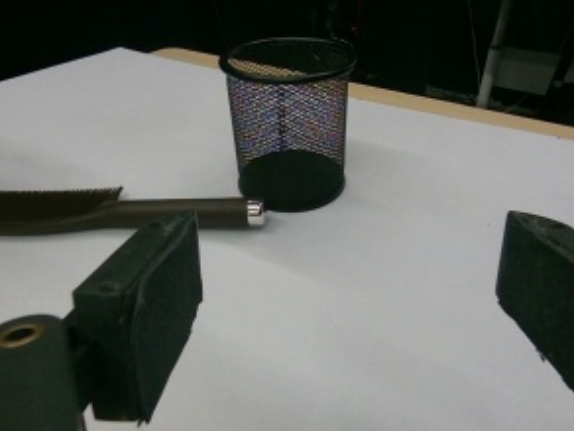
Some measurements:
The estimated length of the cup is 5.0 inches.
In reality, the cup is 2.9 inches wide.
